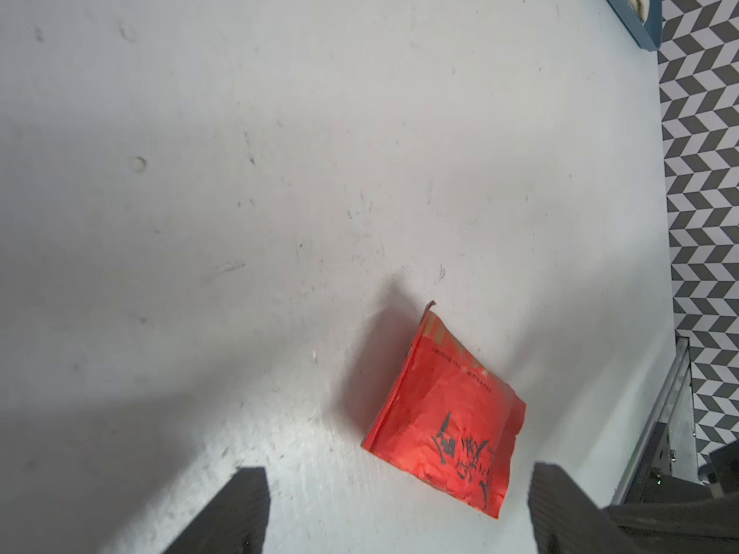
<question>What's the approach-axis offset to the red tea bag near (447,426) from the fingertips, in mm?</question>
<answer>About 45 millimetres</answer>
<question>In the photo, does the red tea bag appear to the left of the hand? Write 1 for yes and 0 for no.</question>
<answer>0</answer>
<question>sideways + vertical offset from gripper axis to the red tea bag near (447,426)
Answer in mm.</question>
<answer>25 millimetres right / 36 millimetres down</answer>
